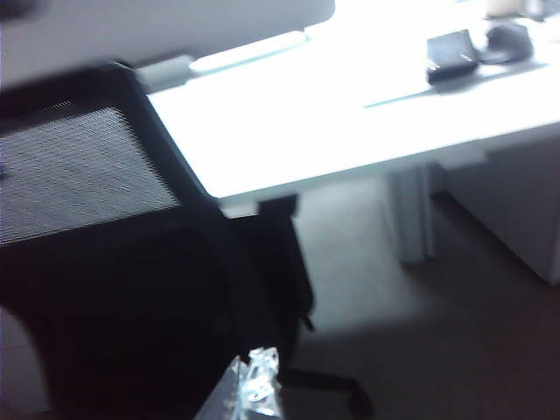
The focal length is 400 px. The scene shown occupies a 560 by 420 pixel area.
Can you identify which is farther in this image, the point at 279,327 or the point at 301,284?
the point at 301,284

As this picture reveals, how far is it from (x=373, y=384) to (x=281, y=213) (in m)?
0.606

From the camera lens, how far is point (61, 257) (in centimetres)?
58.3

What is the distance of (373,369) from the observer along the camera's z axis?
108.8 centimetres

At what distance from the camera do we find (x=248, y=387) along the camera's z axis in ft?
0.315

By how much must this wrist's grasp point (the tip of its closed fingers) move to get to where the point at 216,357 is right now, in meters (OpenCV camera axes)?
(-0.117, 0.237, 0.640)

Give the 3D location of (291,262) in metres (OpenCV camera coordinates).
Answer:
(0.014, 0.110, 0.807)

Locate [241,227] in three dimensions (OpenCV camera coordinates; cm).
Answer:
(-6.9, 2.9, 63.6)

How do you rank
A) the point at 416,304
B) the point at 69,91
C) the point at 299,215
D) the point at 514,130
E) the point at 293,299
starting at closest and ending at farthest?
1. the point at 69,91
2. the point at 514,130
3. the point at 293,299
4. the point at 416,304
5. the point at 299,215

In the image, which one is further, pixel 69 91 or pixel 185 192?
pixel 185 192

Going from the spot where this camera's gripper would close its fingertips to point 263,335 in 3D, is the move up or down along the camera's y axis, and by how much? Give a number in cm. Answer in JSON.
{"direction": "down", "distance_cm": 19.1}

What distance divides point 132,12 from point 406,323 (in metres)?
1.151

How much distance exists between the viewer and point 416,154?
0.521 meters

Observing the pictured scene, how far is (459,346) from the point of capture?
3.533 feet

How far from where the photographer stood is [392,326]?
118.1 cm

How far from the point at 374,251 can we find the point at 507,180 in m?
0.487

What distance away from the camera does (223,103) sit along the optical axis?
86.2 centimetres

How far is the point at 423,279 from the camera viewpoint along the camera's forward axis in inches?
50.60

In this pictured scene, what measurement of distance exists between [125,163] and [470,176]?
3.941 feet

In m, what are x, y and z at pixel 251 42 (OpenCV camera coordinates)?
(-0.093, -0.463, 1.112)

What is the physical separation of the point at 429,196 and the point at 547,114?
73.3 cm

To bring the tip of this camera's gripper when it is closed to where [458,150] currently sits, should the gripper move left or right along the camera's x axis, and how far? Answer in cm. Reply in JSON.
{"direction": "right", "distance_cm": 23.4}

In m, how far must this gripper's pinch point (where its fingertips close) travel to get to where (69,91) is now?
0.391

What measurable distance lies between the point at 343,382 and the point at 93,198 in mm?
765

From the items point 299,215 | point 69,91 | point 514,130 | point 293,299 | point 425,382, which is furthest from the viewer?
point 299,215

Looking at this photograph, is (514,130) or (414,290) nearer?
(514,130)

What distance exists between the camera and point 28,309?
659mm
